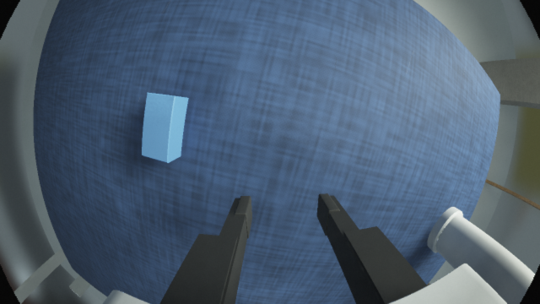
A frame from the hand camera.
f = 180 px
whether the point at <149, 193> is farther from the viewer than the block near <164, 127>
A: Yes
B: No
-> A
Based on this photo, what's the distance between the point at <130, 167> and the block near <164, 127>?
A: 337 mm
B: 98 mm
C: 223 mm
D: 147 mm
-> B
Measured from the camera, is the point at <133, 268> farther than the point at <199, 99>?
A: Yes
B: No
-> A
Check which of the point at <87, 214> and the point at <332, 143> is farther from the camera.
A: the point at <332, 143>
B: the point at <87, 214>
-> B
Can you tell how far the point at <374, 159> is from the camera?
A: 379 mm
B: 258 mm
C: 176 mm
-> C
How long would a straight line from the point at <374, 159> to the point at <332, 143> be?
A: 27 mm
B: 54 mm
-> B
